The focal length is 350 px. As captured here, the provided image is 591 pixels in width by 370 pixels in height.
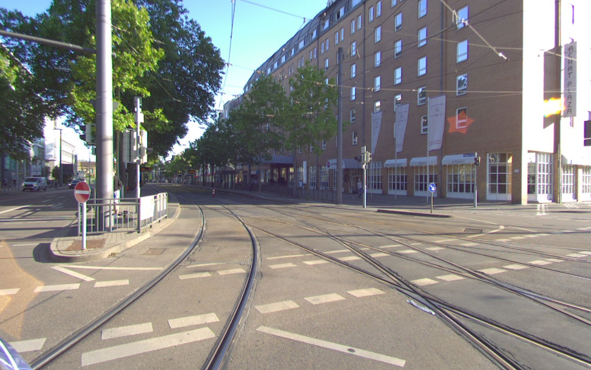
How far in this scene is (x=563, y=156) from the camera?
94.1 feet

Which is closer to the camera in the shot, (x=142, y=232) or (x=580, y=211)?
(x=142, y=232)

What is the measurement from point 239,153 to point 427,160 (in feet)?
94.8

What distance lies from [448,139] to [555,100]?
8.12 m

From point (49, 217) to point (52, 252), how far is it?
10263 millimetres

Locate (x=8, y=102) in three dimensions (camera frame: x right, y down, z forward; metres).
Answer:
(-35.60, -9.97, 42.44)

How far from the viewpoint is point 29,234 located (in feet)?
34.1

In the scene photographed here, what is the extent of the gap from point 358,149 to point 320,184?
10899mm

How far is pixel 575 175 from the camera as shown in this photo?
30514mm

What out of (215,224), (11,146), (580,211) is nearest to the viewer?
(215,224)

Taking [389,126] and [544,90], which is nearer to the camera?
[544,90]

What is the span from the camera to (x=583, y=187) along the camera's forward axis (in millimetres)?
30706

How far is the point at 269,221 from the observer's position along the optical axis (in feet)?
50.0

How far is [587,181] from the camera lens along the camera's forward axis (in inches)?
1254

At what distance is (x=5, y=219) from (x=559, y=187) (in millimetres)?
35869

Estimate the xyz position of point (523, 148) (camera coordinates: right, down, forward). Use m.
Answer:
(16.25, -2.54, 25.51)

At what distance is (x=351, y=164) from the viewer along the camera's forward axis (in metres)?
42.0

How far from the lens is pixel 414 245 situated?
9370mm

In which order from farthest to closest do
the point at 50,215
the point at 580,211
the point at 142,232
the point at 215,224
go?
the point at 580,211 > the point at 50,215 > the point at 215,224 > the point at 142,232

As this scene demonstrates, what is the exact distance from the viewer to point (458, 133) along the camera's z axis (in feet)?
100

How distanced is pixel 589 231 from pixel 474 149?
16.9 metres

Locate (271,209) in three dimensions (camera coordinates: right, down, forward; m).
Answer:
(-1.59, 1.56, 22.59)

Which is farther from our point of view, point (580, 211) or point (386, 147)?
point (386, 147)
